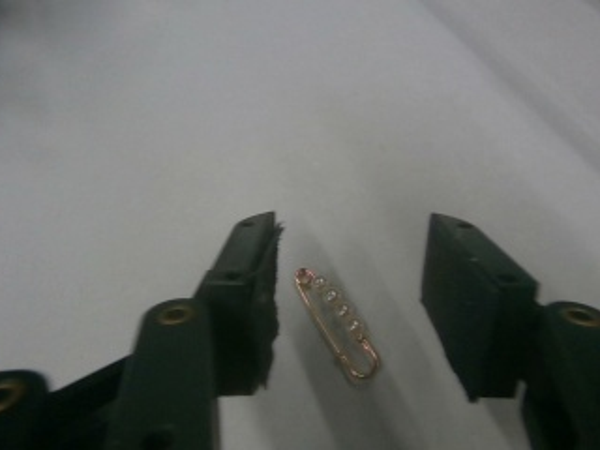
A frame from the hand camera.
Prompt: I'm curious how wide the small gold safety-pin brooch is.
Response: 1.3 centimeters

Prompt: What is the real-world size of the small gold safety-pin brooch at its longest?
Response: 3.8 centimeters

